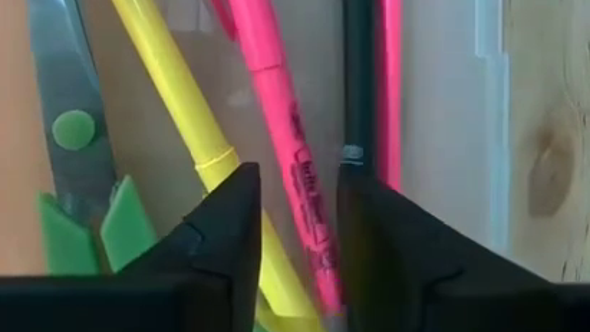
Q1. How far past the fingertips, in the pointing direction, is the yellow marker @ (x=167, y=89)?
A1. 1.8 cm

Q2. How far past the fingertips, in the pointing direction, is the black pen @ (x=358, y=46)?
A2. 3.3 cm

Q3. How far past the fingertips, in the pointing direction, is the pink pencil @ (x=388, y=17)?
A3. 3.8 cm

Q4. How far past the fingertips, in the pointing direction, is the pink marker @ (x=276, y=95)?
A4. 2.4 cm

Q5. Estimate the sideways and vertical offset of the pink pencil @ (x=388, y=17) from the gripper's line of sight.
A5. 2.6 cm to the right / 3.4 cm up

